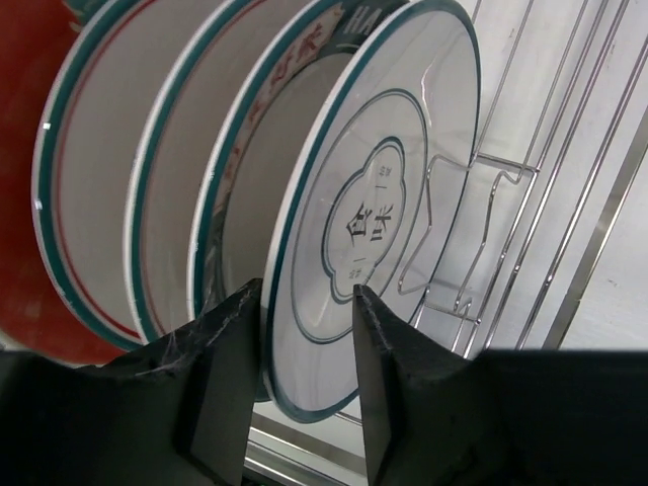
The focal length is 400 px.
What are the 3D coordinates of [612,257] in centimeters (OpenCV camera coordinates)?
(19.5, 1.0, 26.9)

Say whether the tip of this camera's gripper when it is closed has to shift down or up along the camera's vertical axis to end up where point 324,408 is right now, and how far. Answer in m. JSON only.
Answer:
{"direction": "down", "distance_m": 0.062}

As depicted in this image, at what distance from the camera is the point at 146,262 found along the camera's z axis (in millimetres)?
130

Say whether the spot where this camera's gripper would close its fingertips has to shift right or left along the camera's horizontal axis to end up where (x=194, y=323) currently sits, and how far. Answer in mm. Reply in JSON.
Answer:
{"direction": "left", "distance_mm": 27}

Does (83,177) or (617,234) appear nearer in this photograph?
(83,177)

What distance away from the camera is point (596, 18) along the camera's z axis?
0.25m

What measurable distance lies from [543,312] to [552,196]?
0.08 meters

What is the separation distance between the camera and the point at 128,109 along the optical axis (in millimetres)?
149

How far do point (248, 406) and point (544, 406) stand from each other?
0.322ft

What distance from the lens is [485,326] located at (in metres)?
0.29

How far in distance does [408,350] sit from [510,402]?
0.169ft

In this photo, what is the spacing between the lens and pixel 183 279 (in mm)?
147

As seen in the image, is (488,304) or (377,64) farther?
(488,304)

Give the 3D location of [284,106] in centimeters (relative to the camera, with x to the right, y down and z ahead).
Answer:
(-1.6, -5.0, 14.5)

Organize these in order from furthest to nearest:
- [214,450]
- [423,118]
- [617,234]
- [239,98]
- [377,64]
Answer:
[617,234] > [423,118] > [377,64] > [239,98] > [214,450]

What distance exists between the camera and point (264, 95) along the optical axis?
12.7cm

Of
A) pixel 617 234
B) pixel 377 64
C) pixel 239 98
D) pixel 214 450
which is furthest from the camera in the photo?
pixel 617 234

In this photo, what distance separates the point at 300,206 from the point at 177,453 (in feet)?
0.24

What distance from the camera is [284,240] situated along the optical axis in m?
0.12

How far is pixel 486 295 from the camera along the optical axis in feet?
0.95

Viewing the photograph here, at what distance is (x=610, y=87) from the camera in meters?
0.26

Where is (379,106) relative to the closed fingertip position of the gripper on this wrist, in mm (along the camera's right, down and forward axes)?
(28, -73, 14)

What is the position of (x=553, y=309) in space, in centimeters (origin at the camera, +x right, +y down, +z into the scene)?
(16.2, 4.7, 28.1)

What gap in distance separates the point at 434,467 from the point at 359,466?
1.059 feet

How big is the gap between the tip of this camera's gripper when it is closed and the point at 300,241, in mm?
18

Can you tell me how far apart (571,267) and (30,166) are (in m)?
0.31

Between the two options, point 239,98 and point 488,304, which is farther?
point 488,304
